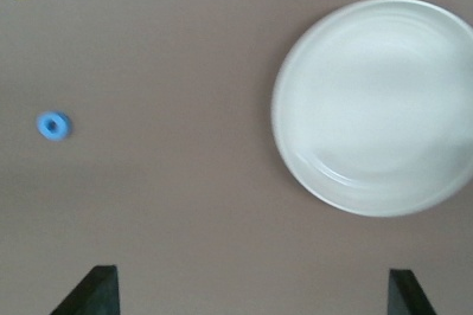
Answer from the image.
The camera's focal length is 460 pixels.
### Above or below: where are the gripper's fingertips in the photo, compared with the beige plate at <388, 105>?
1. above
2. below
2

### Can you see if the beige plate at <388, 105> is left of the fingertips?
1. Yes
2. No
2

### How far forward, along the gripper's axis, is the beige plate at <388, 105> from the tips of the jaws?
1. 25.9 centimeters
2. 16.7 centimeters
1

